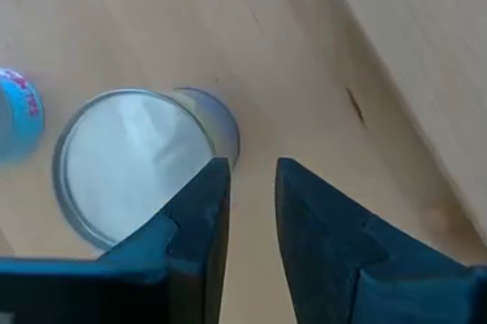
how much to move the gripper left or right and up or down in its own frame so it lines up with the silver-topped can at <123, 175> left by 4.4cm and down by 3.0cm
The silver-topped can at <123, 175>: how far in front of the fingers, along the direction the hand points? around 5.2cm
